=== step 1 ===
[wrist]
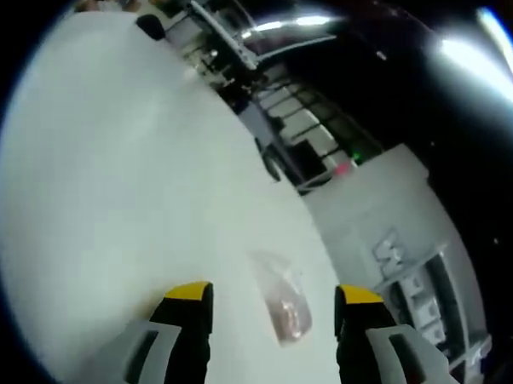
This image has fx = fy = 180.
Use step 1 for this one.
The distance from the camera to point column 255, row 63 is 38.6 cm.
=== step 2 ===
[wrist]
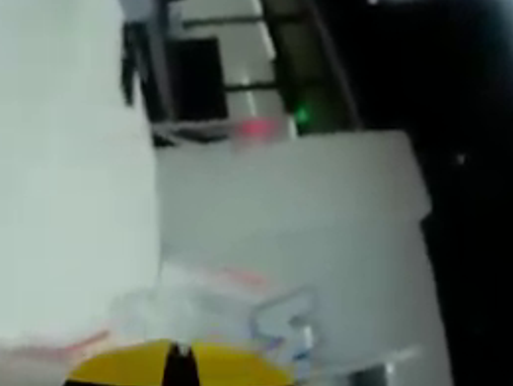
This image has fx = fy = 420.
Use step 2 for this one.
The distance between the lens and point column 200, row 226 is 294.9 cm.
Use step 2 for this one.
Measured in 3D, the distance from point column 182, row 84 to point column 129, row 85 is 250.6 cm.
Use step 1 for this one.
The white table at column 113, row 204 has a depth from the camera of 8.9 cm.
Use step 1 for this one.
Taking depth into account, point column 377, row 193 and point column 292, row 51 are 257.6 cm apart.
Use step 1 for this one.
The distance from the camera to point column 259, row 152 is 58.4 cm.
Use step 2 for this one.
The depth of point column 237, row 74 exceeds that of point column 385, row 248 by 117.3 cm.
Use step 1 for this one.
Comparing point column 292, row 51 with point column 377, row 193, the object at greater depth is point column 377, row 193.
